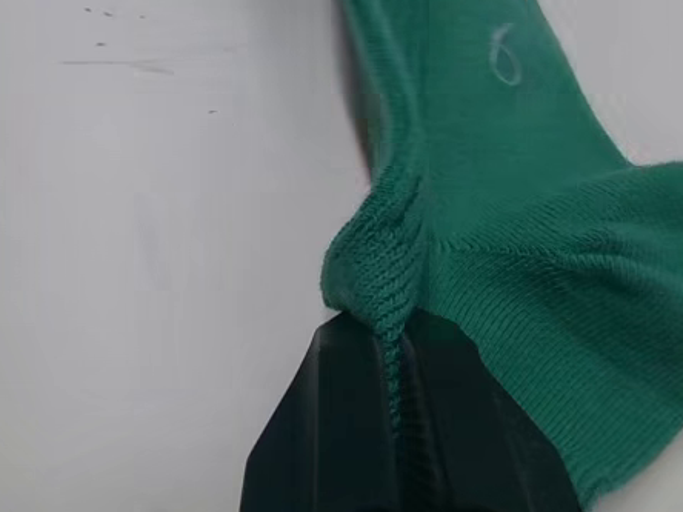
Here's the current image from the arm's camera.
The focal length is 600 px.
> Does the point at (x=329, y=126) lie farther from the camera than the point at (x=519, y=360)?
yes
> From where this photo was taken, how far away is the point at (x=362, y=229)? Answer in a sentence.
The point at (x=362, y=229) sits about 9.9 cm away.
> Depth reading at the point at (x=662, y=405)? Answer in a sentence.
I'd estimate 10.1 cm.
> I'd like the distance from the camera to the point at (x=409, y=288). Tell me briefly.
9.2 cm or so.
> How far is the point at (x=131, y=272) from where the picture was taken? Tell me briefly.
Looks like 10.5 cm.
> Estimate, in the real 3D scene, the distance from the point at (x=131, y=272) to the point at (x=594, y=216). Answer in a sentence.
I'd say 8.5 cm.
